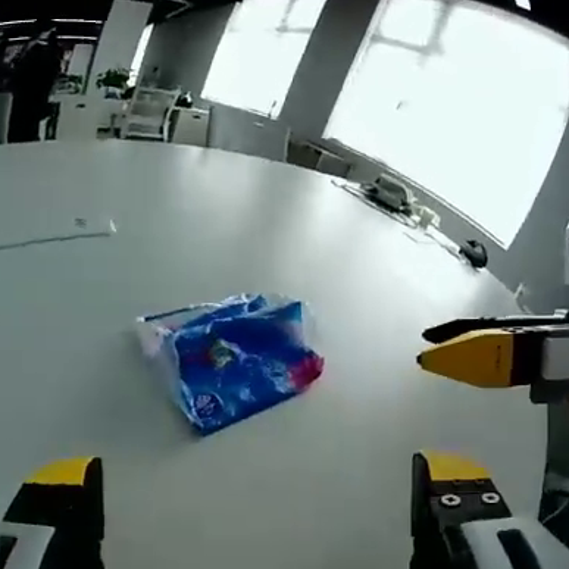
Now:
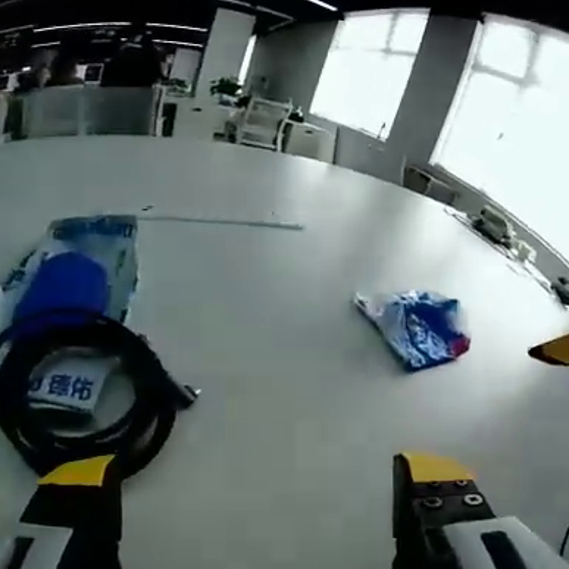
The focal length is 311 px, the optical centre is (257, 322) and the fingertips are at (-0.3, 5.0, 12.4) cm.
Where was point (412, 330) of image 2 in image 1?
[218, 363]
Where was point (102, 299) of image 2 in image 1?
out of view
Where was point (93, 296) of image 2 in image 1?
out of view
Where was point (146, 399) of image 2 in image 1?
out of view
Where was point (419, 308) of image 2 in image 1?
[237, 325]
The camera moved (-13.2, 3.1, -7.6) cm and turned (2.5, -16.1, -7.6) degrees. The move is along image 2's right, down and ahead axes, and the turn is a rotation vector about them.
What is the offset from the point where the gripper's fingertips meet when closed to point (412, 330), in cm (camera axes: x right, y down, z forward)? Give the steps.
Same point in image 1: (218, 363)
Lens distortion: too large to triangulate
Estimated depth ~ 29.0 cm
Right of the camera ~ 15.8 cm
Down from the camera ~ 0.7 cm
Offset = (right, down, depth) - fingertips = (15.8, 0.7, 29.0) - (-0.3, 5.0, 12.4) = (16.1, -4.3, 16.6) cm
If I closed now, would that point be between the fingertips? no
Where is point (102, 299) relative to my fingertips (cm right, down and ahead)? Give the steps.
Same point in image 1: out of view, so can't triangulate
Estimated depth ~ 21.9 cm
Right of the camera ~ -12.0 cm
Down from the camera ~ -1.8 cm
Offset = (right, down, depth) - fingertips = (-12.0, -1.8, 21.9) - (-0.3, 5.0, 12.4) = (-11.7, -6.8, 9.5) cm
If I closed now, would that point be between the fingertips? no
